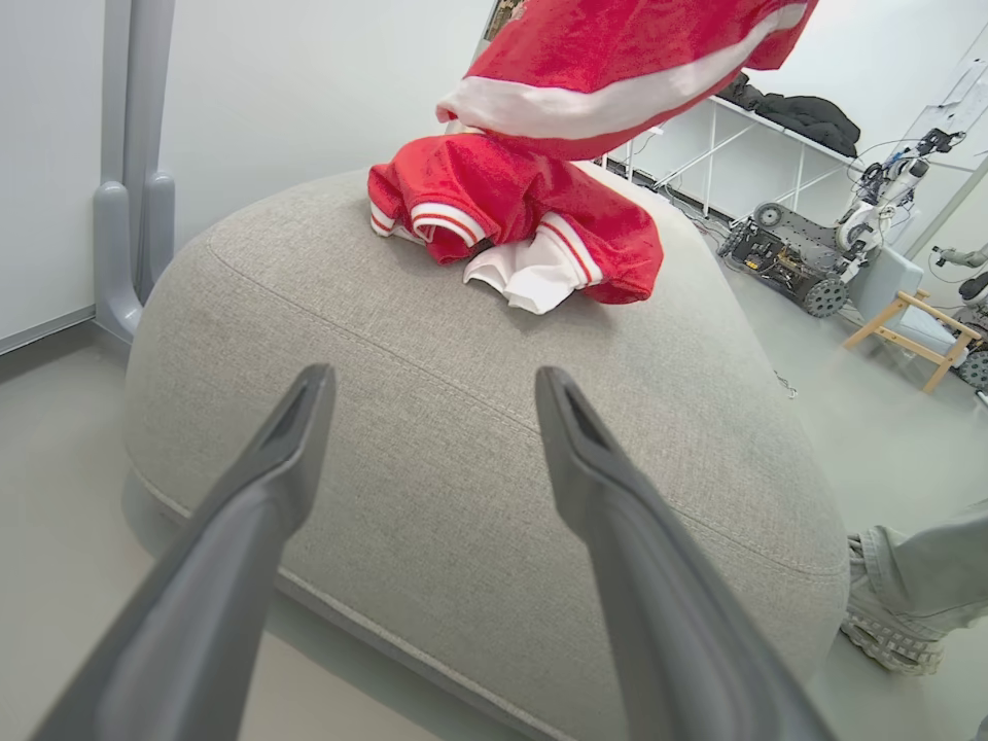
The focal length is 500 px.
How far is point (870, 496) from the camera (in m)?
1.209
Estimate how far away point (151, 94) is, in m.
0.536
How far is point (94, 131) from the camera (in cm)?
49.8
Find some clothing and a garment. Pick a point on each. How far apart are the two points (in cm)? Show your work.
Clothing: at (807, 114), depth ≈ 291.1 cm
Garment: at (468, 191), depth ≈ 36.0 cm
Offset across the image ≈ 261.8 cm
Depth offset = 291.1 − 36.0 = 255.1 cm
Distance = √(offset across the image² + depth offset²) = √(261.8² + 255.1²) = 365.5 cm
